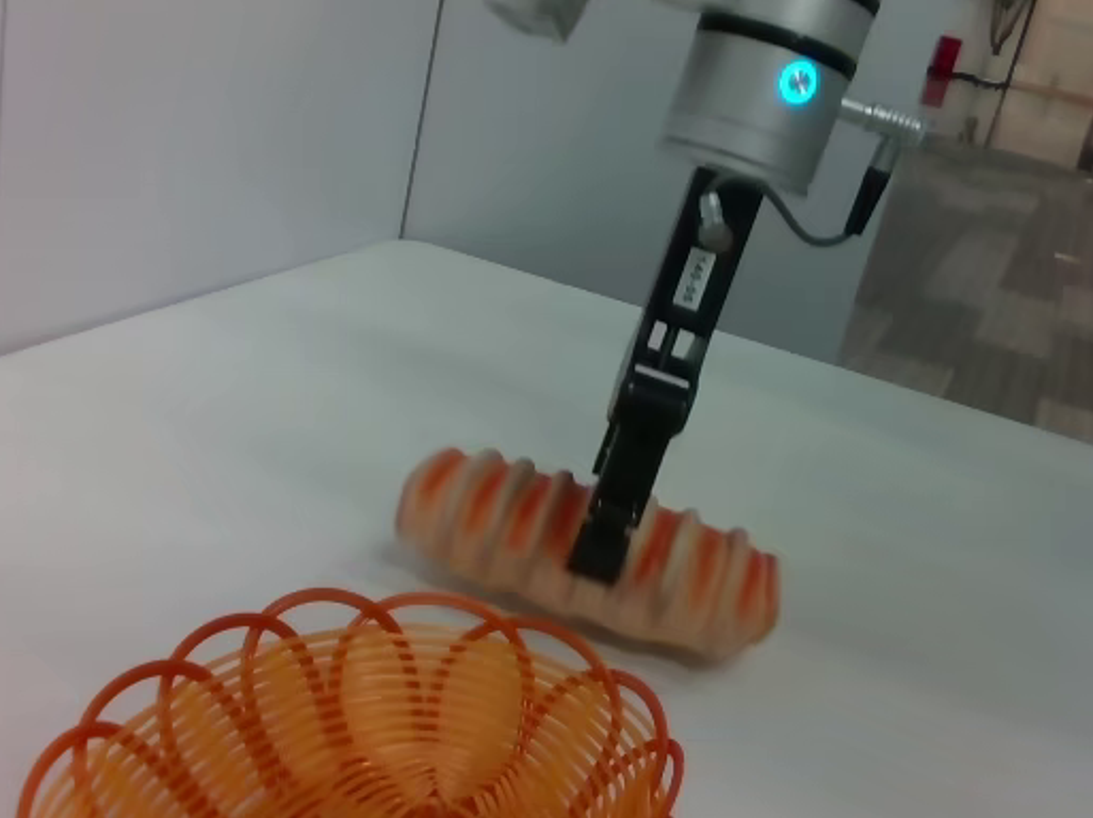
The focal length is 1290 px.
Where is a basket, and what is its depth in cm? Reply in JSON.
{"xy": [384, 755], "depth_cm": 34.9}
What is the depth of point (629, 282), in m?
0.92
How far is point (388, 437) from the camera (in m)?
0.58
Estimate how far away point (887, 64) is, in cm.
86.7
